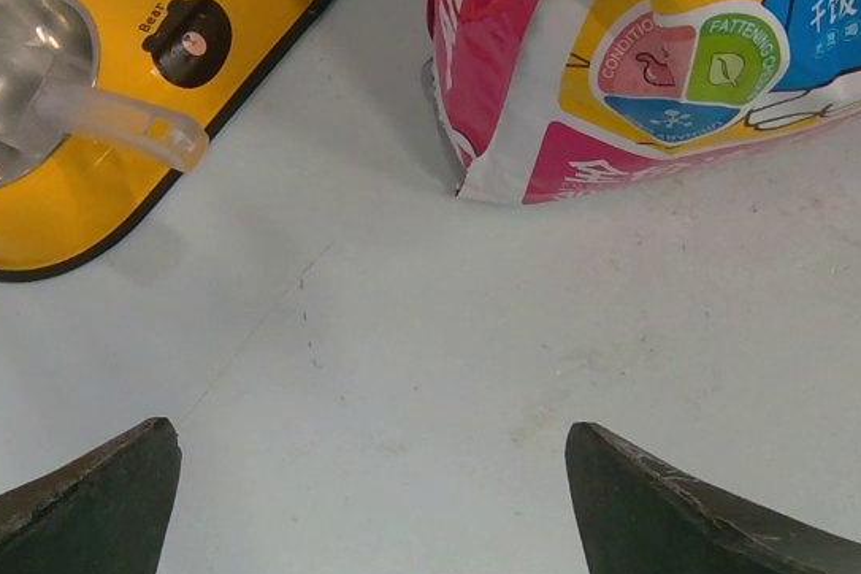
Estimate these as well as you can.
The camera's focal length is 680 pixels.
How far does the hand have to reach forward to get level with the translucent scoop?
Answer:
0.333 meters
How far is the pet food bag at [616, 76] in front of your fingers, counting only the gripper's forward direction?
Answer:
0.129 meters
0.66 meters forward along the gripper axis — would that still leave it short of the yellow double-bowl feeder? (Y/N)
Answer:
N
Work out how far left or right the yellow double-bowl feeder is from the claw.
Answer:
Left 0.167 meters
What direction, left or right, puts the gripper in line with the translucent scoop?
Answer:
Left
